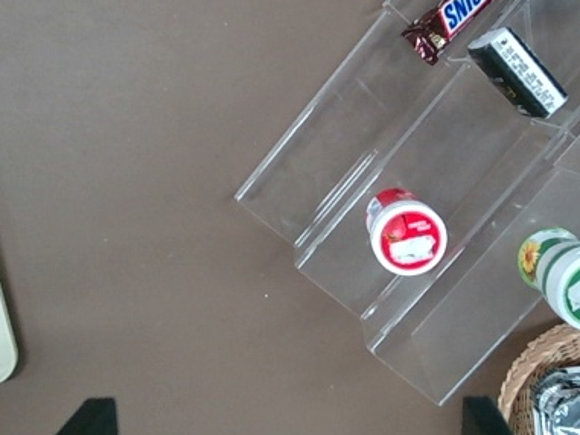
Prompt: How far from the camera would you say the spot at (x=291, y=420) is?
Response: 0.649 meters.

Prompt: How far is the spot at (x=124, y=321) from where the picture was taken?
Response: 0.634 meters.

Prompt: How far is the spot at (x=270, y=152) from where the picture was taken?
Response: 0.589 meters.

Prompt: Guess how far the spot at (x=355, y=408) is from the lens.
Response: 0.644 meters.

